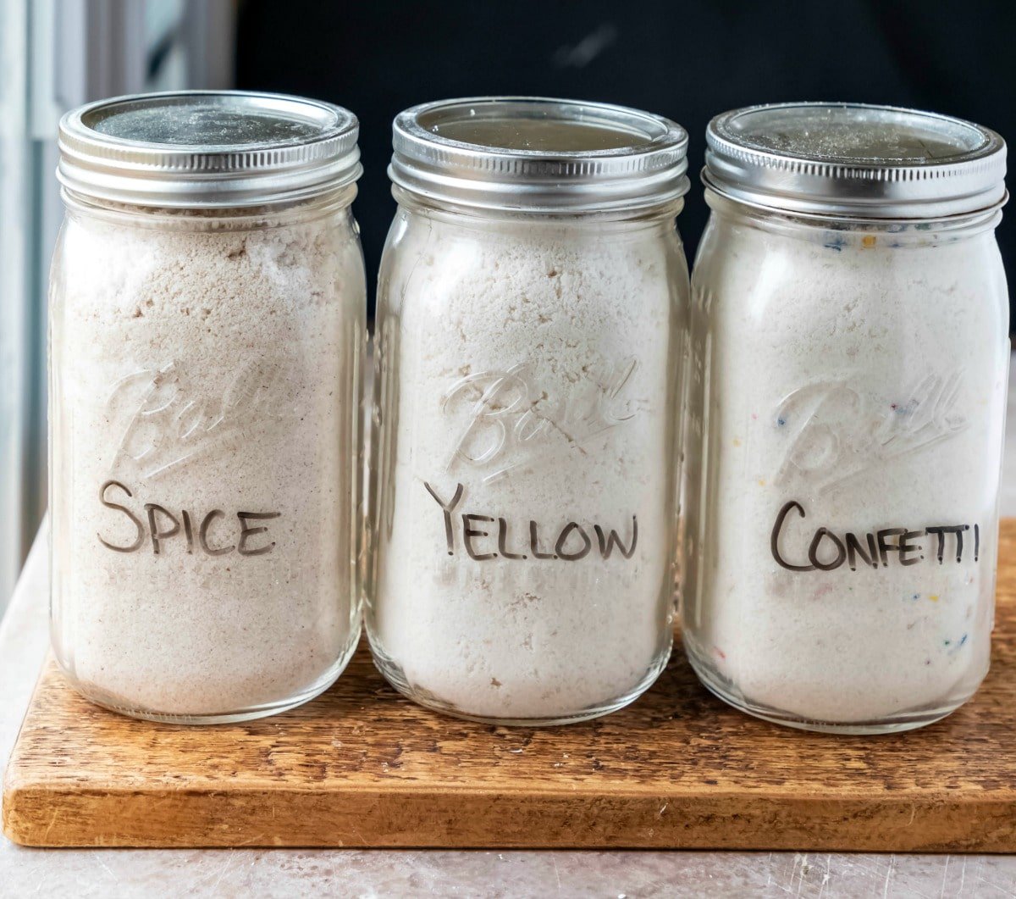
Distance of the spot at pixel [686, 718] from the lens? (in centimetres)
about 68.2 centimetres
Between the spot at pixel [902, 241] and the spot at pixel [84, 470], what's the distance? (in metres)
about 0.253 metres
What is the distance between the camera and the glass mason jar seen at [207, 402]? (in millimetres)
about 625 millimetres
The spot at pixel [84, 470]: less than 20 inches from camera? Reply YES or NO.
NO
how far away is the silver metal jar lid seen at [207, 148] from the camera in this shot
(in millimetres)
about 610 millimetres
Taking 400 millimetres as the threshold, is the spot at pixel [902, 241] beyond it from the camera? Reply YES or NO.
YES
